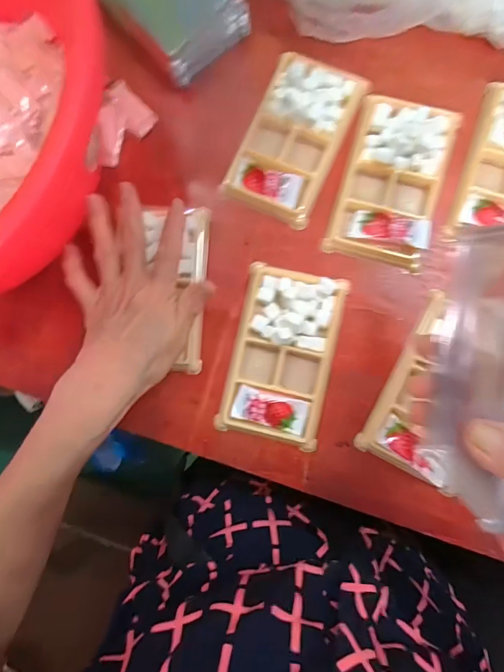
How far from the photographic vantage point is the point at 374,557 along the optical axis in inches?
12.91

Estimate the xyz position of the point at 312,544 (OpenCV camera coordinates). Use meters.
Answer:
(0.050, 0.171, 0.324)

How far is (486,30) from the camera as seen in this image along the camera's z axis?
0.325 metres

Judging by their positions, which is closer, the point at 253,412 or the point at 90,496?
the point at 253,412

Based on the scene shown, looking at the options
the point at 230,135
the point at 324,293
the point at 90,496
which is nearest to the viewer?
the point at 324,293

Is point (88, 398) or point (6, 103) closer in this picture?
point (88, 398)

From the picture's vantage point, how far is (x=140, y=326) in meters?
0.281

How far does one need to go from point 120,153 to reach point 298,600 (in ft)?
1.196

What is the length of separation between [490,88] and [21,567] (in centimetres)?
49.7

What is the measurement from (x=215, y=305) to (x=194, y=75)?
203mm

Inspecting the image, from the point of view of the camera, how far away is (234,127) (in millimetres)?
354

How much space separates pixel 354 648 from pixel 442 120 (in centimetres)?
37.0

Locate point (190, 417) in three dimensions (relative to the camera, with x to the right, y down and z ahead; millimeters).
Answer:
(-51, 67, 326)

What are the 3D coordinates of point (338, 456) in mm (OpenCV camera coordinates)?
(68, 95, 313)

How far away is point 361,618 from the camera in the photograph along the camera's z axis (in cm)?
24.5

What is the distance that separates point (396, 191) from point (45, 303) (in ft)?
1.002

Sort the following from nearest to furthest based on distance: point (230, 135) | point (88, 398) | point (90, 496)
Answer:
point (88, 398) < point (230, 135) < point (90, 496)

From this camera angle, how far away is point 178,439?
32.6 cm

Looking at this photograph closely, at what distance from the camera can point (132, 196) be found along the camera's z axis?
0.304 meters

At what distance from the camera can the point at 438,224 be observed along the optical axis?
32.0cm

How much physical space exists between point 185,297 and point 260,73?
0.218 meters

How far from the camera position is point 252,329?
31.8 centimetres

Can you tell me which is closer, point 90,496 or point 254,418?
point 254,418
